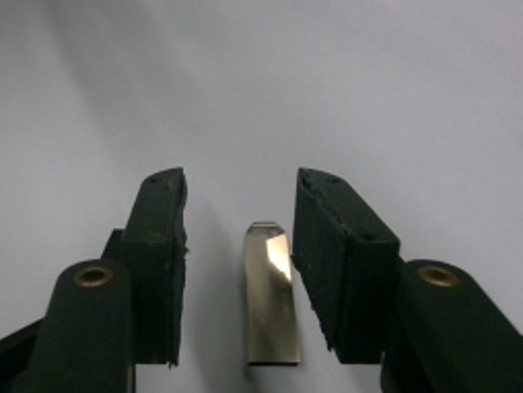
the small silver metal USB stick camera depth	12 centimeters
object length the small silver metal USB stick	4 centimeters
